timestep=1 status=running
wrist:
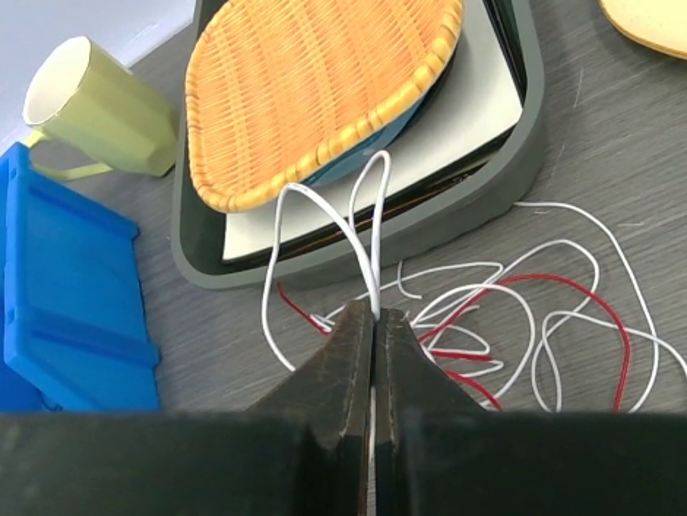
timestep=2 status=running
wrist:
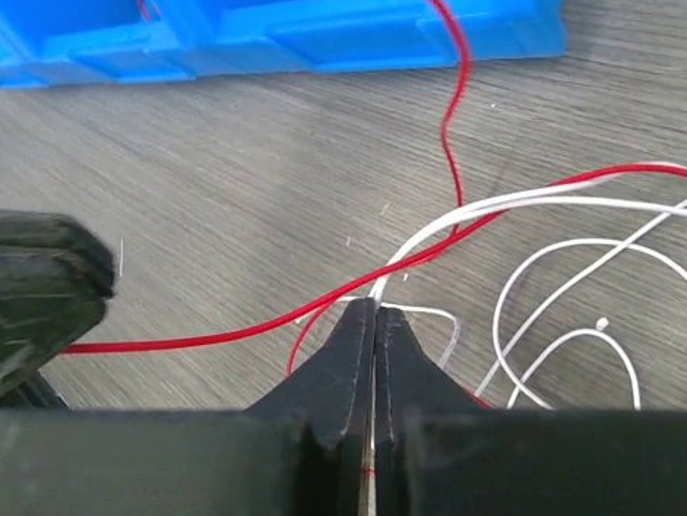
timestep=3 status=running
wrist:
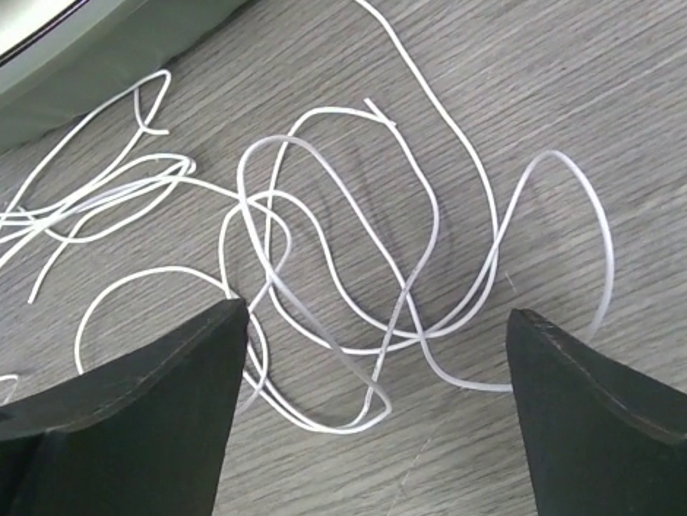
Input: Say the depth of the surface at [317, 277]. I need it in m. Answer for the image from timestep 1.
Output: 0.341 meters.
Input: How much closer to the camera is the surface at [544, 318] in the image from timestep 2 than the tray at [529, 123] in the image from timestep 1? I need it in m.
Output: 0.056 meters.
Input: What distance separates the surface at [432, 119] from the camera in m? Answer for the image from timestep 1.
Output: 0.335 meters.
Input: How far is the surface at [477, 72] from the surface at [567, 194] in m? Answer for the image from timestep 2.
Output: 0.067 meters.
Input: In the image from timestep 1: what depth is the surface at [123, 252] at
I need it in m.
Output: 0.498 meters.
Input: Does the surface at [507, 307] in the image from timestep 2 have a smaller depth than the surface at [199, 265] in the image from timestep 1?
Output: Yes.
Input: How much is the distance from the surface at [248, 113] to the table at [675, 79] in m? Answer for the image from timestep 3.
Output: 0.158 meters.
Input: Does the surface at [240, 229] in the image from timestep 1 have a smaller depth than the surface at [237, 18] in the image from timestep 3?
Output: No.
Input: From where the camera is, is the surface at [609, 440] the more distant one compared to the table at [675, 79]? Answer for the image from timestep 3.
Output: No.
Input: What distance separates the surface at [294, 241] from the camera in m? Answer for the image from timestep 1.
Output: 0.360 meters.
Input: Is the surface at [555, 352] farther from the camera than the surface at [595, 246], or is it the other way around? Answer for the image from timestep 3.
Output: The surface at [595, 246].
